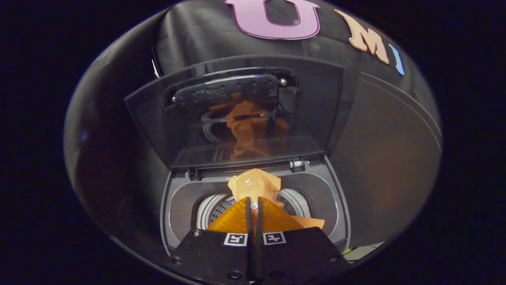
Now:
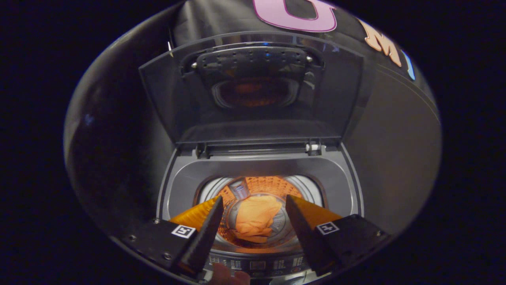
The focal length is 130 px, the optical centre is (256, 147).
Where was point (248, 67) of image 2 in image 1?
[223, 99]
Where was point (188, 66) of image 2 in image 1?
[169, 99]
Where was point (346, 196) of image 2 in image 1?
[332, 206]
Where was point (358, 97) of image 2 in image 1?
[339, 112]
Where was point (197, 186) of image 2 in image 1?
[192, 204]
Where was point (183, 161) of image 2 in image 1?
[178, 183]
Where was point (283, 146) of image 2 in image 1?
[267, 165]
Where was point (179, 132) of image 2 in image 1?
[171, 157]
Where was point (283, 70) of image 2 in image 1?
[258, 97]
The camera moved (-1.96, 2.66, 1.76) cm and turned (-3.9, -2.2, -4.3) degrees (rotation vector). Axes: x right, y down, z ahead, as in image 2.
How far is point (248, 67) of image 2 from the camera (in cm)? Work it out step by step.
Same point in image 1: (223, 99)
Lens distortion: too large to triangulate
Depth ≈ 12.3 cm
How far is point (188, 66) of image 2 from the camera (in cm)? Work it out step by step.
Same point in image 1: (169, 99)
Lens distortion: too large to triangulate
Depth ≈ 11.6 cm
